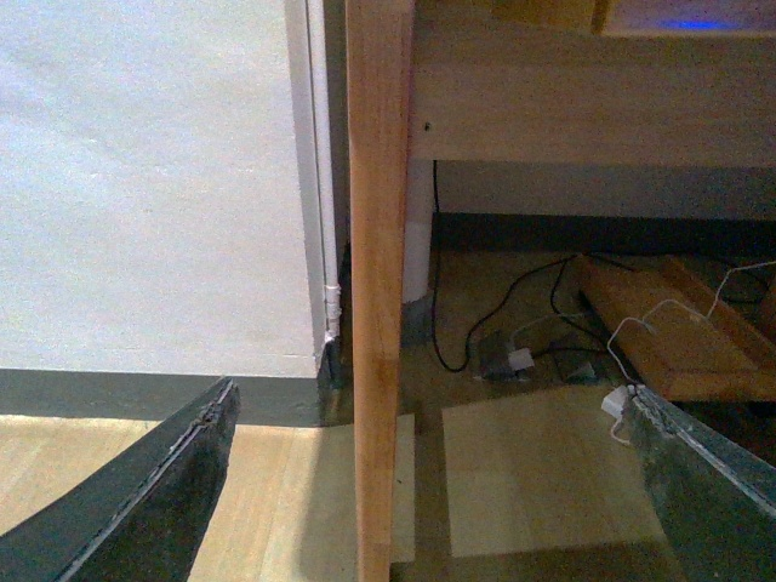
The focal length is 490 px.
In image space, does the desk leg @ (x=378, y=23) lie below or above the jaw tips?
above

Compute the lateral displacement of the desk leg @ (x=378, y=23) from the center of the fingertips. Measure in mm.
13 mm to the left

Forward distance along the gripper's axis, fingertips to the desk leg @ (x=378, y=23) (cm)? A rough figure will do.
22 cm

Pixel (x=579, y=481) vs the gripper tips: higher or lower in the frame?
lower

